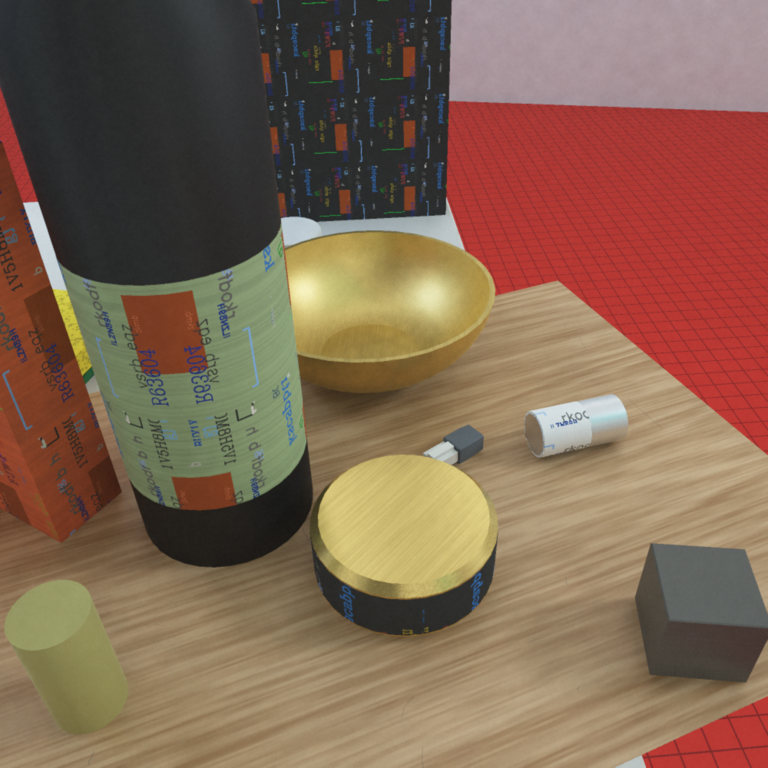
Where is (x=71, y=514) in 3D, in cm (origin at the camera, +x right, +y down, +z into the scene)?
(-15.6, 6.5, 37.0)

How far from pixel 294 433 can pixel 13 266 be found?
0.136 meters

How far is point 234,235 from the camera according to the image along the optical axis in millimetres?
265

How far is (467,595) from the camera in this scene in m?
0.317

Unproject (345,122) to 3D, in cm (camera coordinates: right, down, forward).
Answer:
(-3.1, -21.2, 60.3)

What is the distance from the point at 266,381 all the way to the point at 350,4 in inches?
14.59

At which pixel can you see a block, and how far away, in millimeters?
(700, 613), 285 millimeters

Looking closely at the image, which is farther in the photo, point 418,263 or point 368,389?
point 418,263

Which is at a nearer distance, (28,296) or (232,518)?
(28,296)

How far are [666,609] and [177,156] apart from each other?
243mm

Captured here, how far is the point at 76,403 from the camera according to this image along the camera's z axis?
0.351 m

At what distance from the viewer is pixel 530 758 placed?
0.922 feet

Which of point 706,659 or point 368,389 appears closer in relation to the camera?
point 706,659

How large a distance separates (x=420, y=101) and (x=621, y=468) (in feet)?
1.148

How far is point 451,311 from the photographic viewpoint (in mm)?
497

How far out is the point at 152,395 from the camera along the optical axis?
293 millimetres

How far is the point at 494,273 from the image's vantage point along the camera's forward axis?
2051 millimetres

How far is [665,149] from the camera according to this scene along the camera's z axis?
9.036 ft

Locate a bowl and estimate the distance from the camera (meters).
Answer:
(383, 308), 0.523 meters
